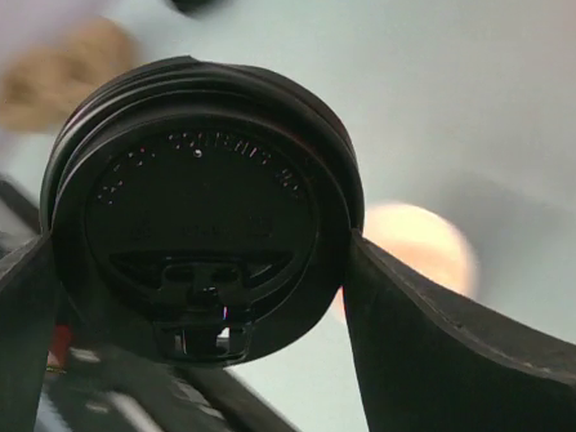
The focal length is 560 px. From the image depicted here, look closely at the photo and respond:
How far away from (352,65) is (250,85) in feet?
1.478

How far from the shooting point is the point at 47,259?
0.413 feet

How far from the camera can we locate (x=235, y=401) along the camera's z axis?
1.604 feet

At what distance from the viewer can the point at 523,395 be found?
0.071m

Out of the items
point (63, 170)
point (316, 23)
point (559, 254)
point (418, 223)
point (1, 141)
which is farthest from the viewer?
point (1, 141)

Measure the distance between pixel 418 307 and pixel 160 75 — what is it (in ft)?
0.258

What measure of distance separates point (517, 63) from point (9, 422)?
1.608ft

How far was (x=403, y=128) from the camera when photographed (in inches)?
20.21

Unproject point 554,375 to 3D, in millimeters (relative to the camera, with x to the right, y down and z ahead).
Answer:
(30, 18, 69)

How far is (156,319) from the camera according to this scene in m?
0.153

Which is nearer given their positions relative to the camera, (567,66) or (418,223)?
(418,223)

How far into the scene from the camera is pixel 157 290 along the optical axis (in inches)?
5.86

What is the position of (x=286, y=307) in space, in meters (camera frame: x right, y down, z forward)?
(-0.001, 0.025, 0.157)

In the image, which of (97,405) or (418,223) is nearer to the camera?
(418,223)

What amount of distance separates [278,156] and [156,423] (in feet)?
1.452

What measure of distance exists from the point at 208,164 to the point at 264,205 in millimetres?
18

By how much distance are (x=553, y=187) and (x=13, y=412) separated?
42.9 cm

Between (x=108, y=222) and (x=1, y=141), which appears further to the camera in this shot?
(x=1, y=141)

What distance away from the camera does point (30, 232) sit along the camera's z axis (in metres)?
0.672

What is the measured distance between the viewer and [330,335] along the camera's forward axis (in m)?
0.475

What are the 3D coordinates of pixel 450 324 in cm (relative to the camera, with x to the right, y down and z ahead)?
(2.5, 1.7, 9.4)

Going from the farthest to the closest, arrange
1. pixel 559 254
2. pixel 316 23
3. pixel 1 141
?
1. pixel 1 141
2. pixel 316 23
3. pixel 559 254

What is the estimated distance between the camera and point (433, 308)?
0.101 m
